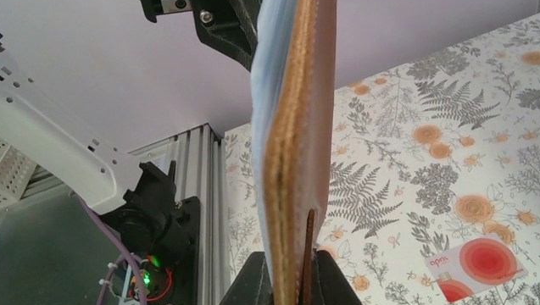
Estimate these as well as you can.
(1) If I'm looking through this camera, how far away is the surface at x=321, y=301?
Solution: 0.067m
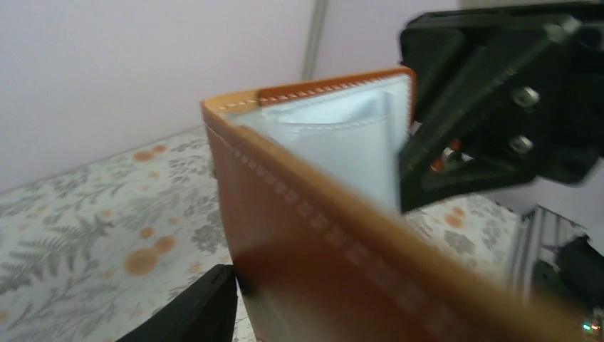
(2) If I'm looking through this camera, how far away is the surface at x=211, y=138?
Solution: 0.075m
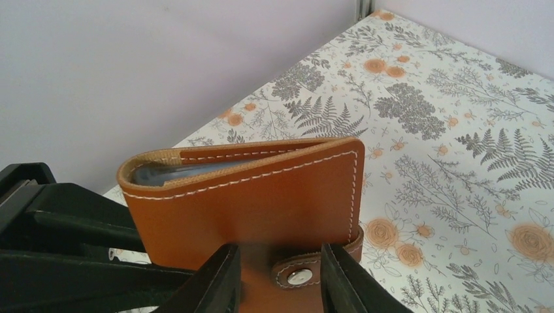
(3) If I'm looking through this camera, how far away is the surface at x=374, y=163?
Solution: 0.426m
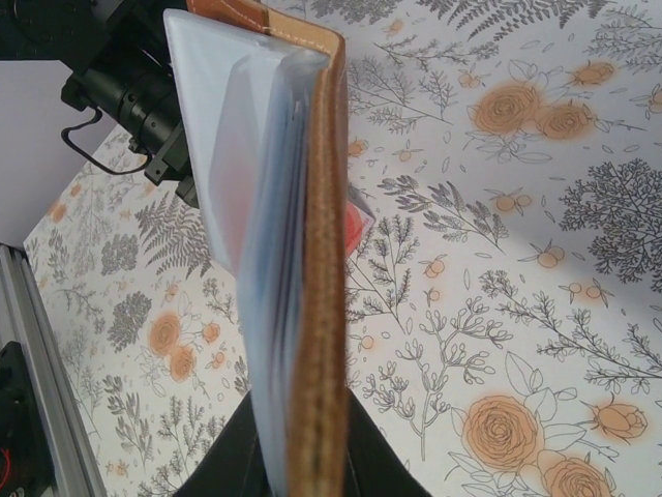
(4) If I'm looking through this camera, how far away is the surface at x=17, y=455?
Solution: 0.407m
